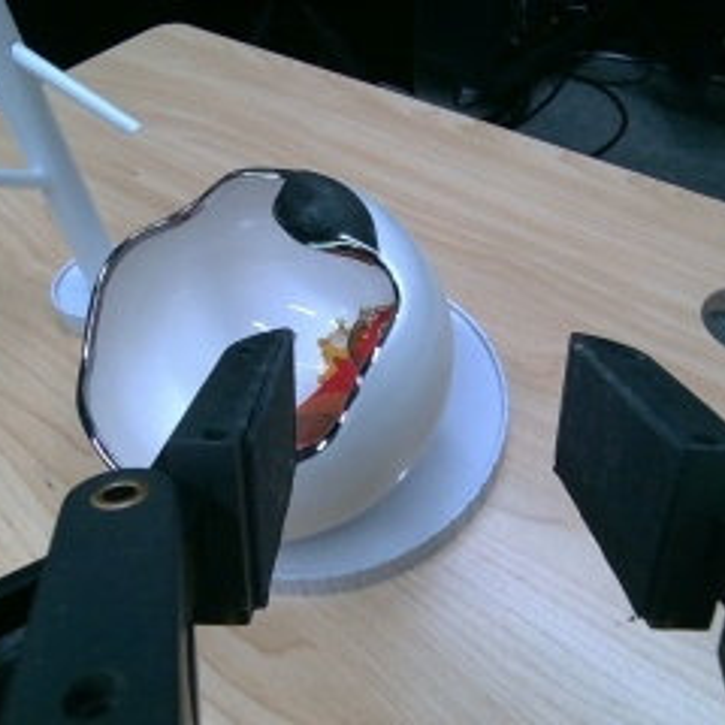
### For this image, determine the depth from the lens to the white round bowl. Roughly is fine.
approximately 26 centimeters

